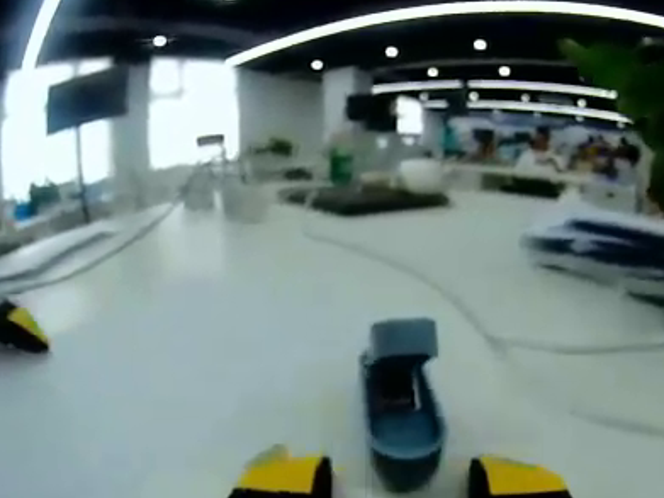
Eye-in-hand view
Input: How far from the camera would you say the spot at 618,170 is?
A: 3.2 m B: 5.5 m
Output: A
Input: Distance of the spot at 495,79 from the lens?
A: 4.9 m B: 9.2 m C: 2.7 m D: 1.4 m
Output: A
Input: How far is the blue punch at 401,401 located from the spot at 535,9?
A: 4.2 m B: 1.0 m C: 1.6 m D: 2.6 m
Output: A
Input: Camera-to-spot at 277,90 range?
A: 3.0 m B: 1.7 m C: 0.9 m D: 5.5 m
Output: D
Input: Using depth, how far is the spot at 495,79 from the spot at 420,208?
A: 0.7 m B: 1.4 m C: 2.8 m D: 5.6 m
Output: D
